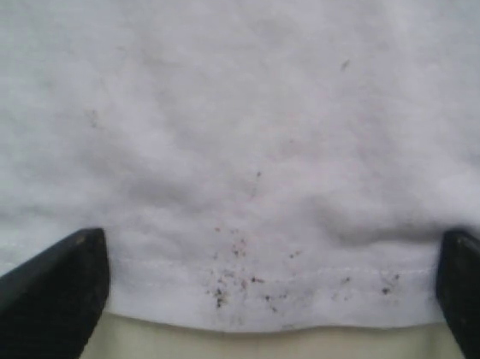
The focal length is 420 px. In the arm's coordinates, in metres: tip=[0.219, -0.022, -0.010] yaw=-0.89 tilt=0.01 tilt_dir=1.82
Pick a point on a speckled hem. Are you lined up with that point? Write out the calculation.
Speckled hem: at (274, 290)
Spot straight below the gripper: (277, 259)
Gap right in the picture ≈ -0.001 m
Gap up in the picture ≈ -0.009 m
Picture right, in the arm's axes = (cos(yaw), sin(yaw)) = (cos(-0.89), sin(-0.89)) = (0.629, -0.777)
Picture up, in the arm's axes = (-sin(yaw), cos(yaw)) = (0.777, 0.629)
Move = gap right · picture right + gap up · picture up = -0.001 · (0.629, -0.777) + (-0.009) · (0.777, 0.629) = (-0.008, -0.005) m
New position = tip + move = (0.219, -0.022) + (-0.008, -0.005) = (0.211, -0.027) m
Length of the move = √((-0.008)² + (-0.005)²) = 0.009 m
Lined up (within 0.02 m)? 0.009 < 0.02, so yes
